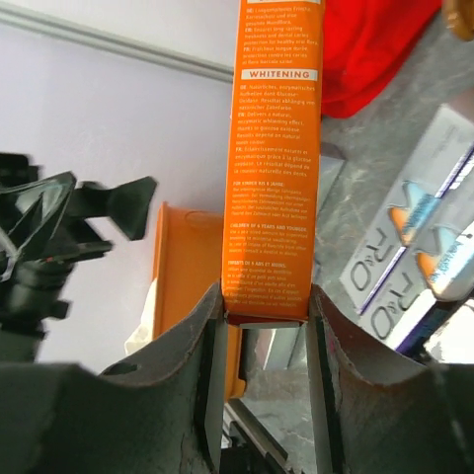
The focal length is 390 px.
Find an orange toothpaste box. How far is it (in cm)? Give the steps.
Position in the image: (276, 99)
Edge pixels: (228, 158), (318, 163)
Apparent span = √((318 - 228)² + (163 - 158)²) = 90 px
Actual span ≈ 3.2 cm
Depth = focal length · actual span / apparent span = 390 · 3.2 / 90 = 13.9 cm
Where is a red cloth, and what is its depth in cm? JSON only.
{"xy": [370, 35], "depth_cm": 38.7}
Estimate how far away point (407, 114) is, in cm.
37.6
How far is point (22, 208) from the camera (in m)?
0.337
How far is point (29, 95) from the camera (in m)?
0.772
